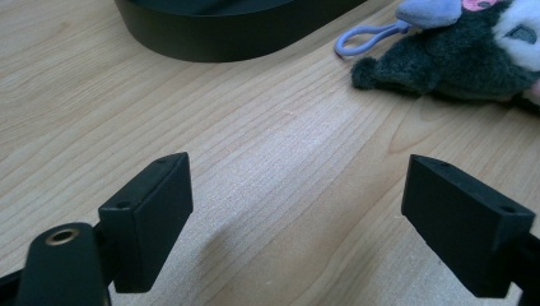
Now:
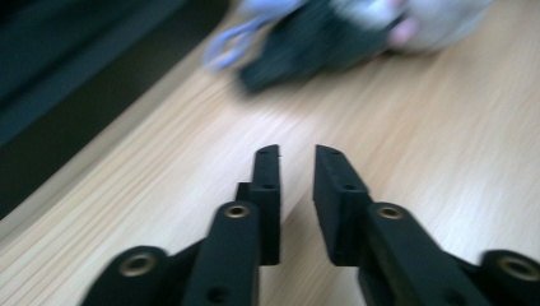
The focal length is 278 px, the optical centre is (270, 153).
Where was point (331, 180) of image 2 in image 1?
on the gripper
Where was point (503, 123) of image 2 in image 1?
out of view
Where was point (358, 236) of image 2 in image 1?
on the gripper
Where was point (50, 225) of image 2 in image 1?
[321, 54]
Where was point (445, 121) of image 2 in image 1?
out of view
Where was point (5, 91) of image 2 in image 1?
out of view
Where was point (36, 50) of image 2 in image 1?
out of view
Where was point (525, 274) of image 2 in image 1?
on the gripper
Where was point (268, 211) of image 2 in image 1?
on the gripper
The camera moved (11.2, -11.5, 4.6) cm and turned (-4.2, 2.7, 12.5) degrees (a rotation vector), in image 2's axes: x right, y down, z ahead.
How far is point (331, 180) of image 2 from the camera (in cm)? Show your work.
In image 1: it moves with the camera, so can't triangulate
Depth by eye ≈ 7.7 cm
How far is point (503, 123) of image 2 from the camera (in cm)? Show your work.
In image 1: out of view, so can't triangulate
Depth by eye ≈ 13.5 cm
